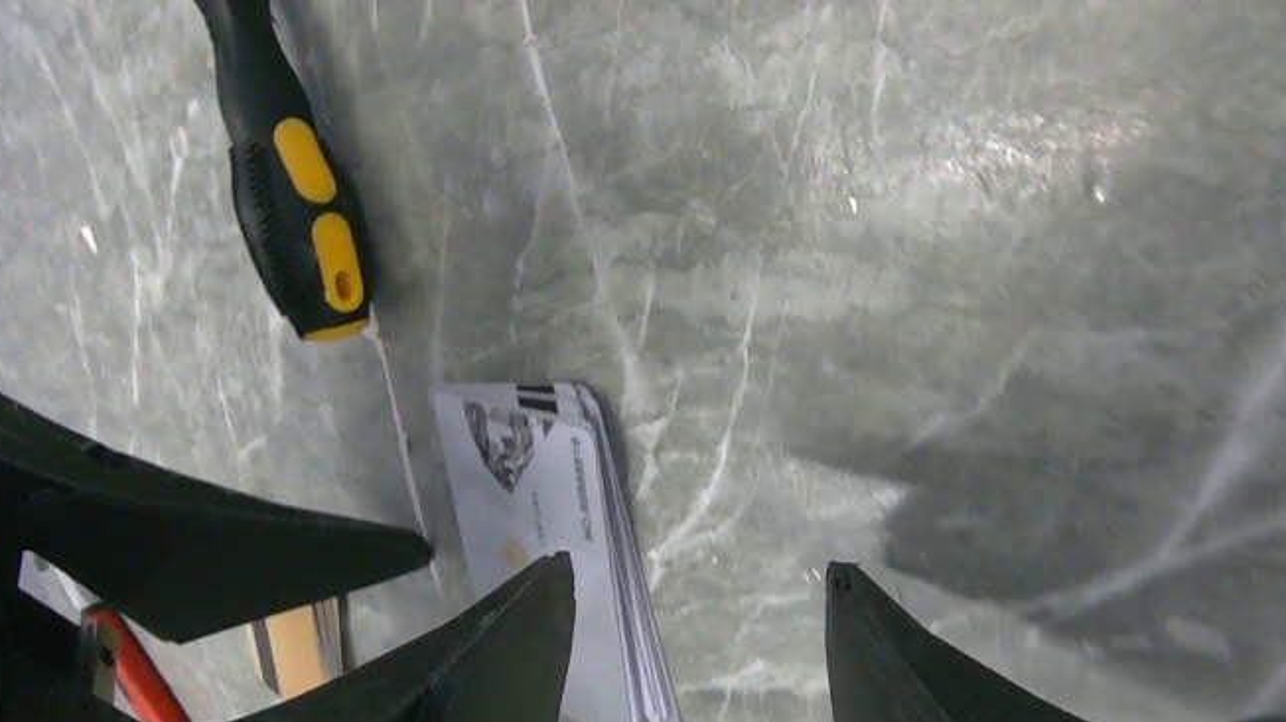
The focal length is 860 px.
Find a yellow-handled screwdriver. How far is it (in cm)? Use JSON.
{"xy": [296, 198], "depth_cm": 19.3}
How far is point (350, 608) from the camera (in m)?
0.302
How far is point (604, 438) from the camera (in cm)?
18.4
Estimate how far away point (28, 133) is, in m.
0.318
